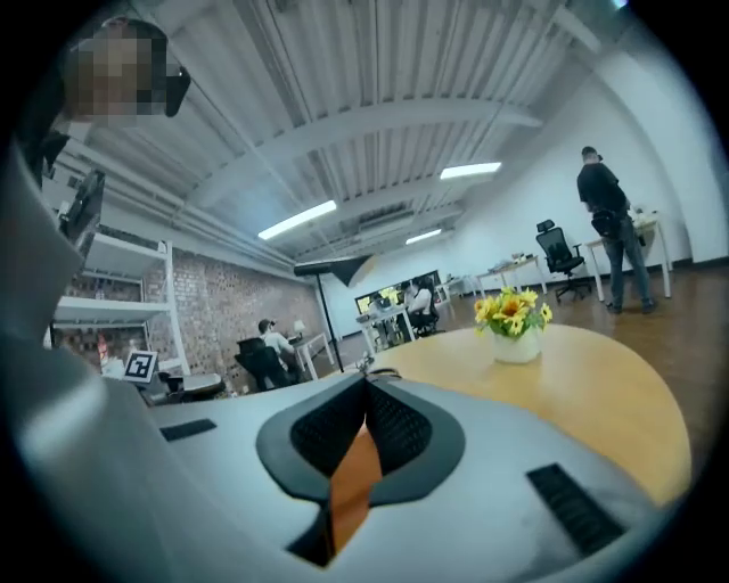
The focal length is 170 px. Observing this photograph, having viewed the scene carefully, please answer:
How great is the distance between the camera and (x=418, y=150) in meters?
2.121

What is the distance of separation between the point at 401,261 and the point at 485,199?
2.766m

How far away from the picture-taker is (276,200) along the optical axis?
90.59 inches

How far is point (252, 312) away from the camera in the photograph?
2.668 metres

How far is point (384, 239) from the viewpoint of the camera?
15.064ft

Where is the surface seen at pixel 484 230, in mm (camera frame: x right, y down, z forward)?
(2856, -1437, 3570)

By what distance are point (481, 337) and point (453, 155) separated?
3.209 meters

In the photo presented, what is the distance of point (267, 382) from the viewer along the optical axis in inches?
65.40

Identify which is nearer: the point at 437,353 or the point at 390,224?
the point at 437,353

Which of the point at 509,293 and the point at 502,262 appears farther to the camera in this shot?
the point at 502,262

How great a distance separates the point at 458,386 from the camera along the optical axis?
0.350m

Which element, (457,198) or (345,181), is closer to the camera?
(345,181)

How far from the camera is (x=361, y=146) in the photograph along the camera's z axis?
1853mm

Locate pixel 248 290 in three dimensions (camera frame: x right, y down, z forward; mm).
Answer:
(-2135, 22, 2756)

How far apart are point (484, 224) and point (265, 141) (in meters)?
4.440

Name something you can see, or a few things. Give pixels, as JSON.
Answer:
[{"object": "box", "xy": [357, 479]}]

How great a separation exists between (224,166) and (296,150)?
2.986ft

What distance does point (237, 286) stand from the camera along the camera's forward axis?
2.514 metres
